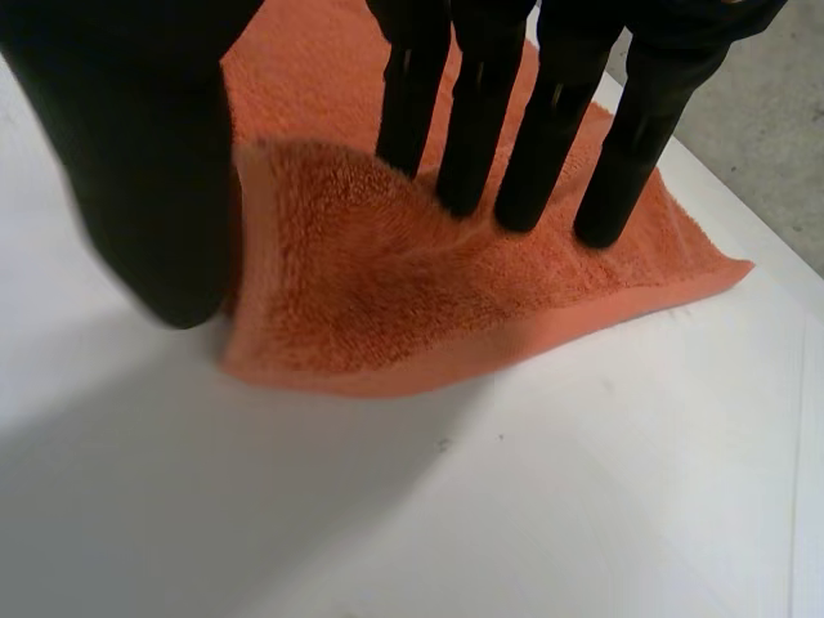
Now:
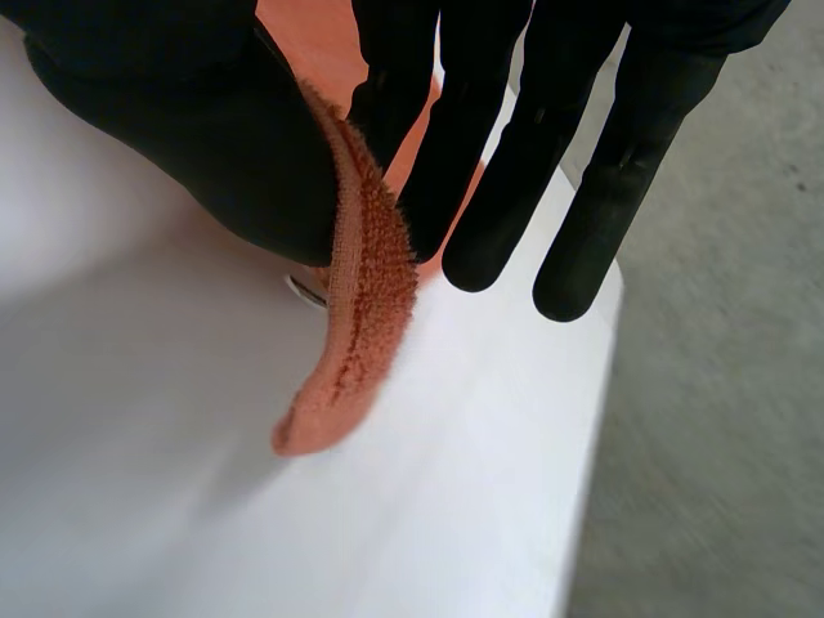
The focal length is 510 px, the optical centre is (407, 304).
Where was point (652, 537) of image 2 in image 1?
out of view
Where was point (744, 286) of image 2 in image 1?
out of view
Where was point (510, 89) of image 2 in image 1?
[700, 162]
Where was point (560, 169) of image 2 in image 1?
[776, 236]
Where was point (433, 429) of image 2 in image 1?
[784, 552]
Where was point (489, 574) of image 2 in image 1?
out of view
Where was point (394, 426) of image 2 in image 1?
[744, 548]
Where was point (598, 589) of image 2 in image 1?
out of view
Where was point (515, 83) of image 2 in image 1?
[705, 155]
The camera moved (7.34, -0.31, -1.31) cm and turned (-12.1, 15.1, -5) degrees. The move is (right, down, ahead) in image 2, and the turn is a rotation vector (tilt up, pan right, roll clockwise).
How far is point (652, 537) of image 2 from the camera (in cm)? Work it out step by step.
Same point in image 1: out of view, so can't triangulate
Estimated depth ≈ 88.0 cm
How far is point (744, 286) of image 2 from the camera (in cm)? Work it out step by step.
Same point in image 1: out of view, so can't triangulate
Estimated depth ≈ 62.9 cm
